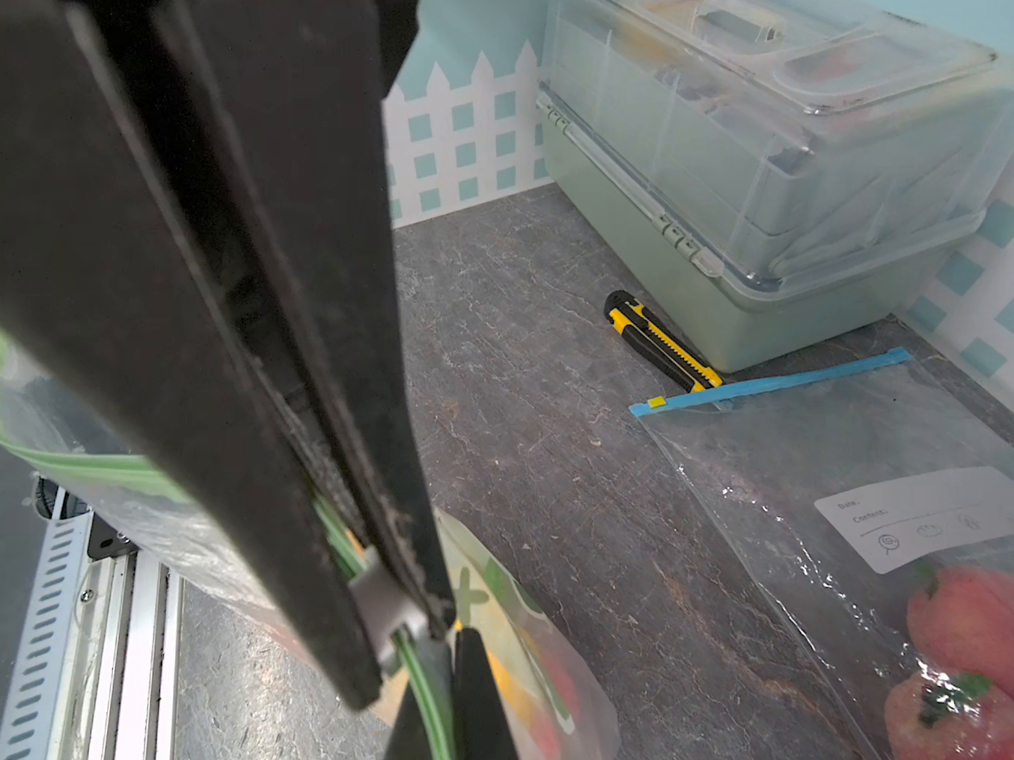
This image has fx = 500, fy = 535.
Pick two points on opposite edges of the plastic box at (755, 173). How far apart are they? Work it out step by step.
True size ~ 42.5 cm
Edges: (540, 100), (953, 241)
Size in the image = sqrt((953 - 540)**2 + (241 - 100)**2) = 436 px
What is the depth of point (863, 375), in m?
0.464
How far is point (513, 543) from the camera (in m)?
0.410
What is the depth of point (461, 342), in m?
0.549
